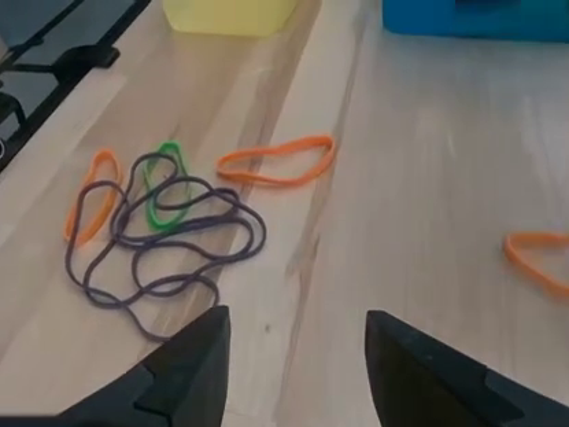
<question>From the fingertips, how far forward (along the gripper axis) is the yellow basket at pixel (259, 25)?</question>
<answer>33.7cm</answer>
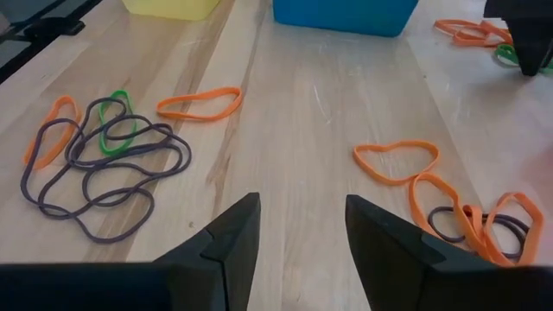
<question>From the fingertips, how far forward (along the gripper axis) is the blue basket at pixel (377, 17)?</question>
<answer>28.3cm</answer>
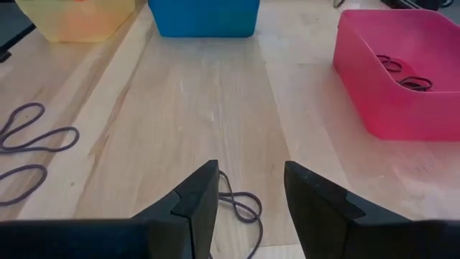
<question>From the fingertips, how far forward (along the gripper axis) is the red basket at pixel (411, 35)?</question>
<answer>25.6cm</answer>
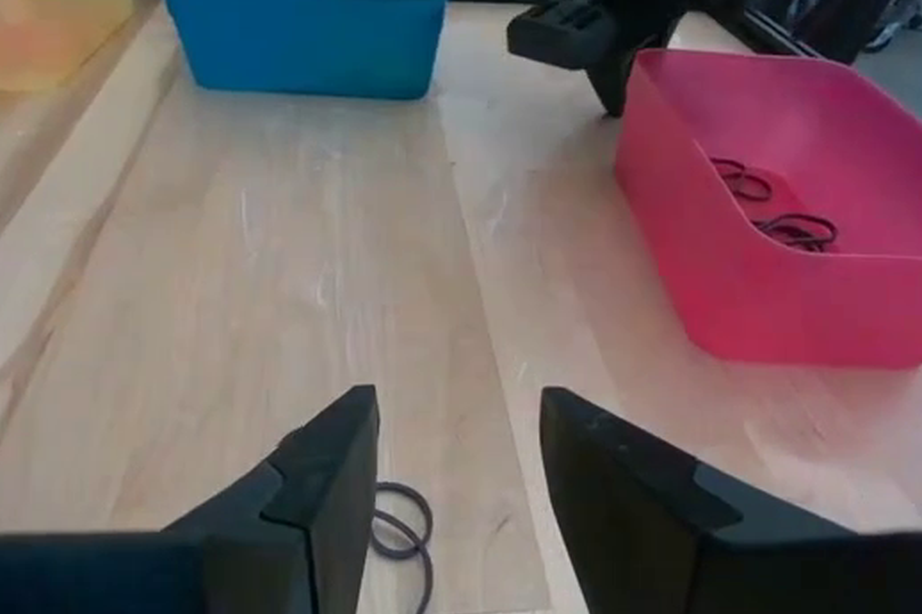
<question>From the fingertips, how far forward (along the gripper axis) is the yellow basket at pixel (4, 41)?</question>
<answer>30.5cm</answer>
